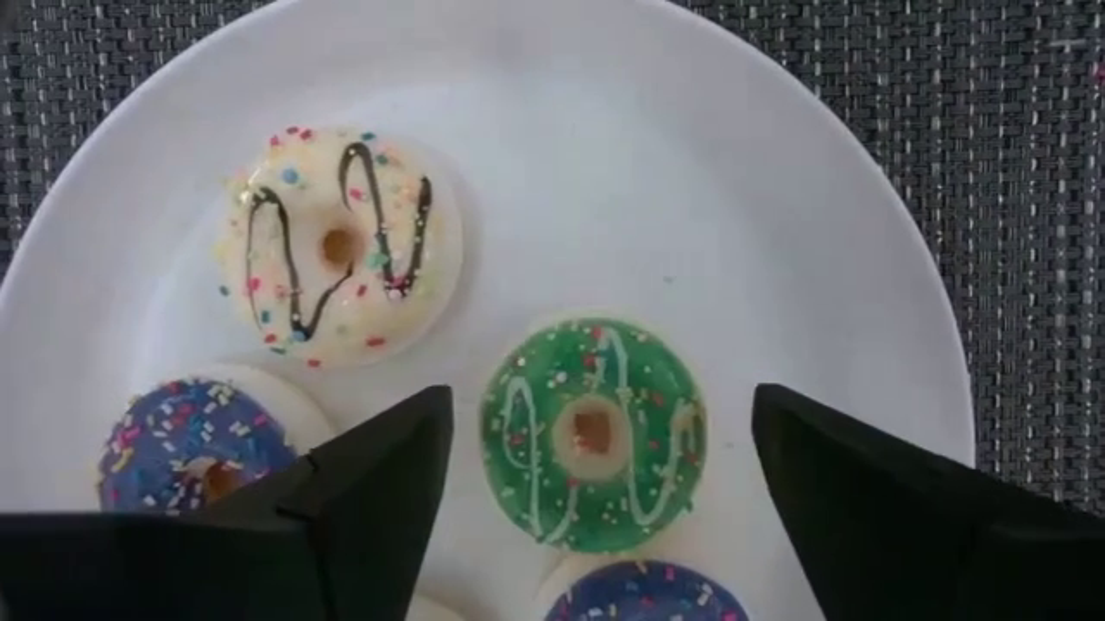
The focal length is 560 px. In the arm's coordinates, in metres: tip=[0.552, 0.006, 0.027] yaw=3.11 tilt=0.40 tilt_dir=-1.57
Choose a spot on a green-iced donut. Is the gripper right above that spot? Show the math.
Green-iced donut: pixel (593, 430)
Going straight down, the gripper lands at: (608, 413)
Offset right in the picture ≈ -0.004 m
Offset up in the picture ≈ -0.003 m
Picture right, in the arm's axes = (cos(yaw), sin(yaw)) = (cos(3.11), sin(3.11)) = (-1.000, 0.032)
Picture up, in the arm's axes = (-sin(yaw), cos(yaw)) = (-0.032, -1.000)
Move = offset right × picture right + offset up × picture up = -0.004 × (-1.000, 0.032) + (-0.003) × (-0.032, -1.000) = (0.004, 0.003) m
Target = tip + move = (0.552, 0.006) + (0.004, 0.003) = (0.556, 0.009) m
Length of the move = √(0.004² + 0.003²) = 0.005 m
Lined up (within 0.02 m)? 0.005 < 0.02, so yes
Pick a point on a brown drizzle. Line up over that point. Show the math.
Brown drizzle: pixel (416, 238)
Going straight down, the gripper lands at: (608, 413)
Offset right in the picture ≈ -0.037 m
Offset up in the picture ≈ 0.035 m
Picture right, in the arm's axes = (cos(yaw), sin(yaw)) = (cos(3.11), sin(3.11)) = (-1.000, 0.032)
Picture up, in the arm's axes = (-sin(yaw), cos(yaw)) = (-0.032, -1.000)
Move = offset right × picture right + offset up × picture up = -0.037 × (-1.000, 0.032) + 0.035 × (-0.032, -1.000) = (0.036, -0.036) m
Target = tip + move = (0.552, 0.006) + (0.036, -0.036) = (0.588, -0.030) m
Length of the move = √(0.036² + (-0.036)²) = 0.051 m
Lined up before the move (within 0.02 m)? 0.051 ≥ 0.02, so no
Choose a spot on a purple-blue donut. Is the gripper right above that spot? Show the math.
Purple-blue donut: pixel (187, 457)
Going straight down, the gripper lands at: (608, 413)
Offset right in the picture ≈ -0.085 m
Offset up in the picture ≈ -0.009 m
Picture right, in the arm's axes = (cos(yaw), sin(yaw)) = (cos(3.11), sin(3.11)) = (-1.000, 0.032)
Picture up, in the arm's axes = (-sin(yaw), cos(yaw)) = (-0.032, -1.000)
Move = offset right × picture right + offset up × picture up = -0.085 × (-1.000, 0.032) + (-0.009) × (-0.032, -1.000) = (0.085, 0.006) m
Target = tip + move = (0.552, 0.006) + (0.085, 0.006) = (0.637, 0.012) m
Length of the move = √(0.085² + 0.006²) = 0.085 m
Lined up (within 0.02 m)? 0.085 ≥ 0.02, so no
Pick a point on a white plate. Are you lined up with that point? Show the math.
White plate: pixel (795, 206)
Going straight down, the gripper lands at: (608, 413)
Offset right in the picture ≈ 0.040 m
Offset up in the picture ≈ 0.042 m
Picture right, in the arm's axes = (cos(yaw), sin(yaw)) = (cos(3.11), sin(3.11)) = (-1.000, 0.032)
Picture up, in the arm's axes = (-sin(yaw), cos(yaw)) = (-0.032, -1.000)
Move = offset right × picture right + offset up × picture up = 0.040 × (-1.000, 0.032) + 0.042 × (-0.032, -1.000) = (-0.041, -0.041) m
Target = tip + move = (0.552, 0.006) + (-0.041, -0.041) = (0.511, -0.035) m
Length of the move = √((-0.041)² + (-0.041)²) = 0.058 m
Lined up (within 0.02 m)? 0.058 ≥ 0.02, so no
